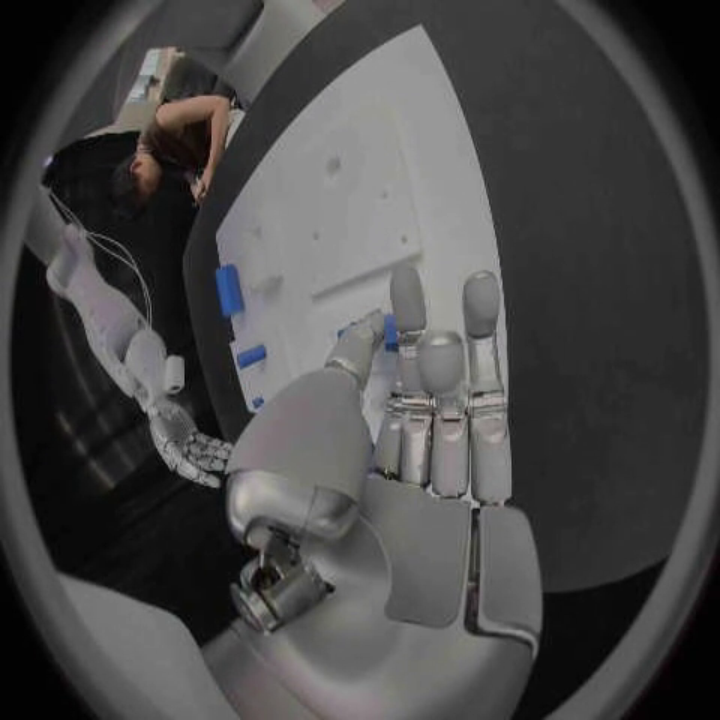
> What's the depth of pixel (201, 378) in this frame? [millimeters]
Around 952 mm.
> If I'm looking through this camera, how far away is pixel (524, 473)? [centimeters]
Around 13.9 cm.
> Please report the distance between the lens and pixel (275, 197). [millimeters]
Around 194 mm.
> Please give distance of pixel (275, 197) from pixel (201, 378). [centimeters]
Around 112.7 cm.
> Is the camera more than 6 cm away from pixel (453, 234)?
Yes.
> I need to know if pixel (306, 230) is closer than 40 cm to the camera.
Yes.
